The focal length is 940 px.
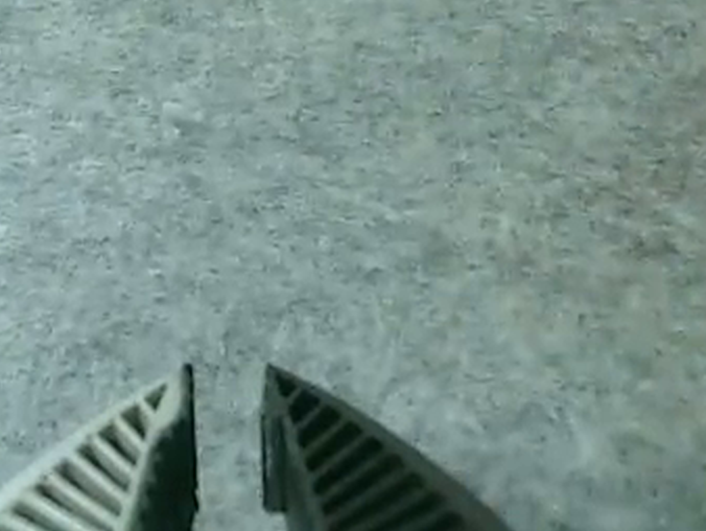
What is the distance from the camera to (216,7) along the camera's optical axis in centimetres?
28.9

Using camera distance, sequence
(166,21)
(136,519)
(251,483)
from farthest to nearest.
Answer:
(166,21), (251,483), (136,519)

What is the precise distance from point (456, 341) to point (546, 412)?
0.085 ft

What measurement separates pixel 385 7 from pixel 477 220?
0.278ft

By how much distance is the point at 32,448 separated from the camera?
20.7 cm

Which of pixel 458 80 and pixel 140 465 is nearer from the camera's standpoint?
pixel 140 465

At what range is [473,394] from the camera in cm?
22.0

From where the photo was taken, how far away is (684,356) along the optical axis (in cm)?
22.7

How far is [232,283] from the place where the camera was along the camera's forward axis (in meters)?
0.23

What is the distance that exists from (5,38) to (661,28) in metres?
0.20

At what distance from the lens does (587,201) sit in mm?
250

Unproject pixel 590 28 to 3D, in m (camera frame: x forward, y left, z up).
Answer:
(0.288, -0.072, 0.072)

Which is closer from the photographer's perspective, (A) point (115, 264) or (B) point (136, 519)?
(B) point (136, 519)

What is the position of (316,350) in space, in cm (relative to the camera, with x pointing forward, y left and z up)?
(22.4, 0.9, -2.0)

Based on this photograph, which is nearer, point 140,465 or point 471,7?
point 140,465

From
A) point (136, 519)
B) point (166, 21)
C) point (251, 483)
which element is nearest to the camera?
point (136, 519)

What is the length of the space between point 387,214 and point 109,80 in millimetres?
94

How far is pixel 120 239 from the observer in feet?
0.79

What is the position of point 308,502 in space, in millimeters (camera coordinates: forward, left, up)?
(108, 5, -27)

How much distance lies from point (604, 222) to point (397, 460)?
0.494ft

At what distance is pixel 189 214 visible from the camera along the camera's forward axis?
0.24 m

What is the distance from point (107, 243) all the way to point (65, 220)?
14mm

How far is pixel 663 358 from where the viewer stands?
0.742 ft
